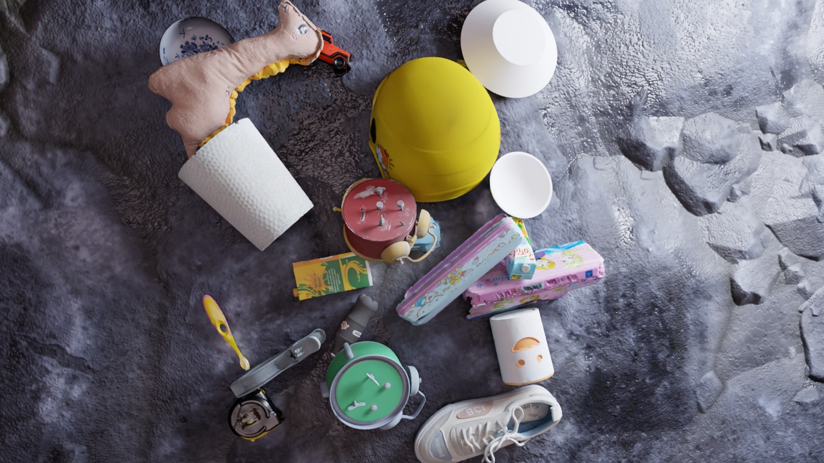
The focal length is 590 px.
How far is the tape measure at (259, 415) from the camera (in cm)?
91.0
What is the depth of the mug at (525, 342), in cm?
94.3
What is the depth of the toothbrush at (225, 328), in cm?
92.1
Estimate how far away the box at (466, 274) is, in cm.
88.6
